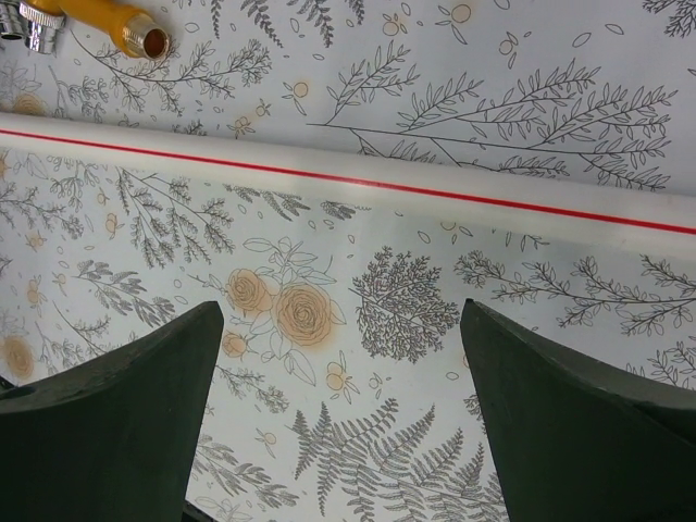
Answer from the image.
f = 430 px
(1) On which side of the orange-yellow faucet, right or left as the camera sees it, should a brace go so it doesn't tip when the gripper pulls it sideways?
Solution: right
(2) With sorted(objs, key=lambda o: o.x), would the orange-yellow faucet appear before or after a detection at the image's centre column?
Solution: before
